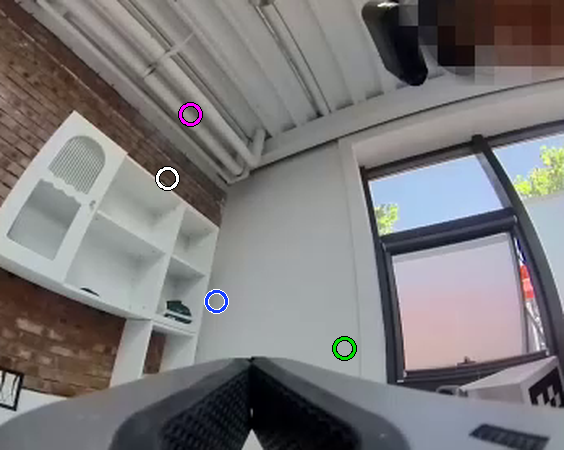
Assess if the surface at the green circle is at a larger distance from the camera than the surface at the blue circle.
No.

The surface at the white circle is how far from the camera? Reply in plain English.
163 cm or so.

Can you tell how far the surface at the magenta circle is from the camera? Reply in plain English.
152 cm from the camera.

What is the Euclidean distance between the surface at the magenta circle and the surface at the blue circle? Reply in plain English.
About 130 cm apart.

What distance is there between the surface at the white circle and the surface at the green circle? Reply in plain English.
My estimate is 156 cm.

